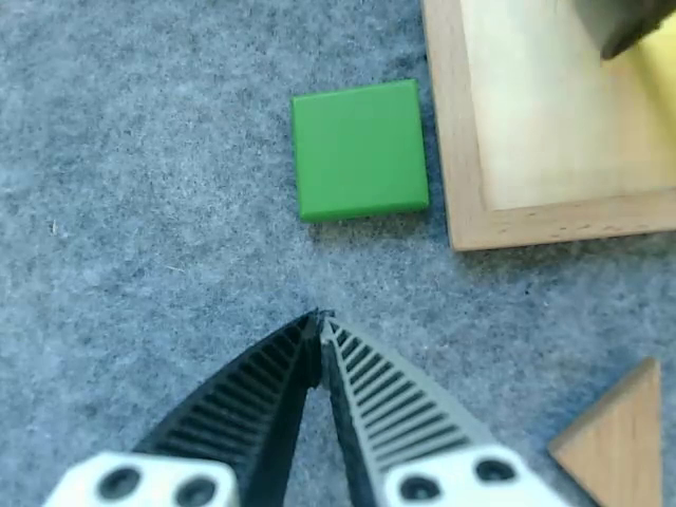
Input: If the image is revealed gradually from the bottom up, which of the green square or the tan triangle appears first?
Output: the tan triangle
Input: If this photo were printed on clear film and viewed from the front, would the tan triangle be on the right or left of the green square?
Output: right
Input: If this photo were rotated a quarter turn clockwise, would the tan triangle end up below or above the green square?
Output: below
